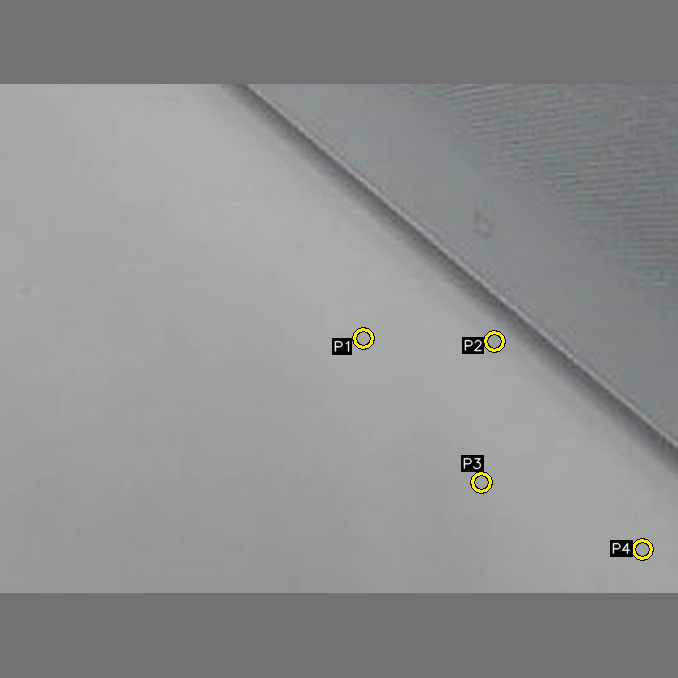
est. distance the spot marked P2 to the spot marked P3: 48 millimeters
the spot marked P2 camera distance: 433 millimeters
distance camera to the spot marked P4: 392 millimeters
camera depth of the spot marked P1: 429 millimeters
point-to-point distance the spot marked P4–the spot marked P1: 92 millimeters
